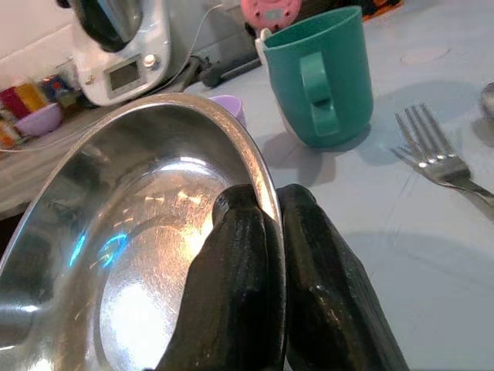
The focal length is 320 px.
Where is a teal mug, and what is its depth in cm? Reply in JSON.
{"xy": [316, 57], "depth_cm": 20.4}
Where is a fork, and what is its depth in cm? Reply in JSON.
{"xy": [440, 164], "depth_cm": 19.0}
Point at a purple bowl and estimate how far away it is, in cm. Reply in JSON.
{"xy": [45, 120], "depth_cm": 95.8}
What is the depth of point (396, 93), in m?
0.30
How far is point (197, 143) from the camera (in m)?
0.14
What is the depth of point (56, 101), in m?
1.04
